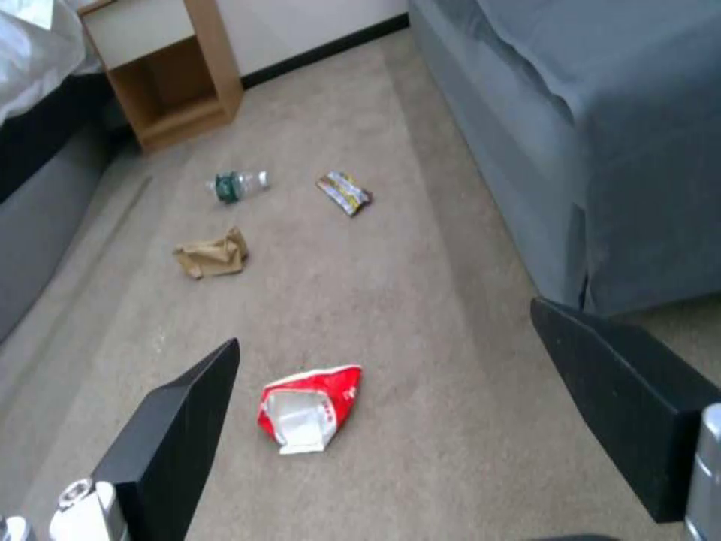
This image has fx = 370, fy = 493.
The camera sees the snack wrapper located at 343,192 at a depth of 92 cm.
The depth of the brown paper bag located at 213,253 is 84 cm.
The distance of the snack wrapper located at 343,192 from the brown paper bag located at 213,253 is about 32 cm.
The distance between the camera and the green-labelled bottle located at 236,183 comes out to 104 cm.
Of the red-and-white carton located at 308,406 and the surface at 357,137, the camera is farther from the surface at 357,137.
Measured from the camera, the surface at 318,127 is 124 cm away.
